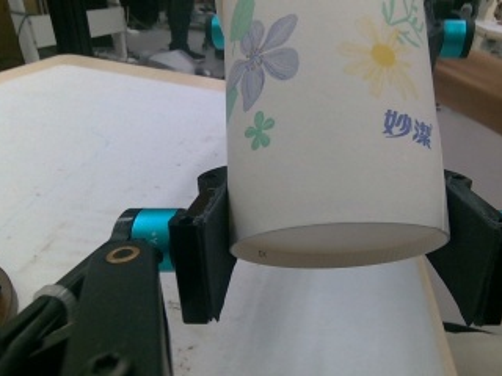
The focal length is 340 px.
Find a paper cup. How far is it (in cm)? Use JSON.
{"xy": [338, 187], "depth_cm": 6.2}
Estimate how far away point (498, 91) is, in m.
0.301
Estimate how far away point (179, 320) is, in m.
0.195
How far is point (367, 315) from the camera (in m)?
0.220
